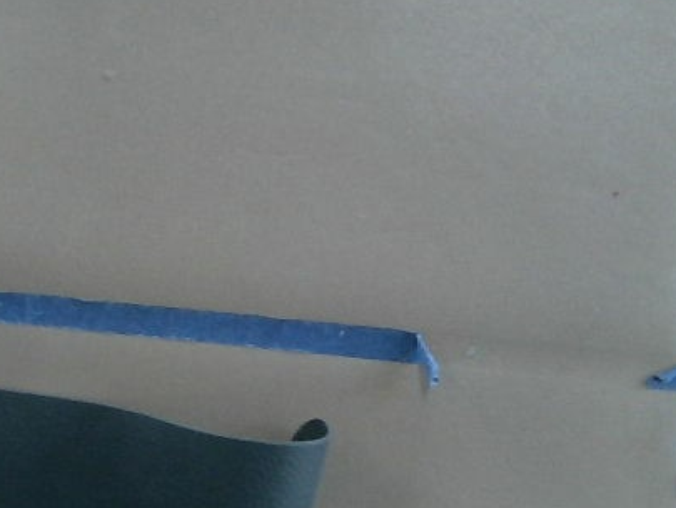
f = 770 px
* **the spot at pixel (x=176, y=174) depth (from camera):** 241 millimetres
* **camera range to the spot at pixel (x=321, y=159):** 241 millimetres
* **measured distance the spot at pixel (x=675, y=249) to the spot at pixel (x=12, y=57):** 214 millimetres
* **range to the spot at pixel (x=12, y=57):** 244 millimetres
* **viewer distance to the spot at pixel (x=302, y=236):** 239 millimetres
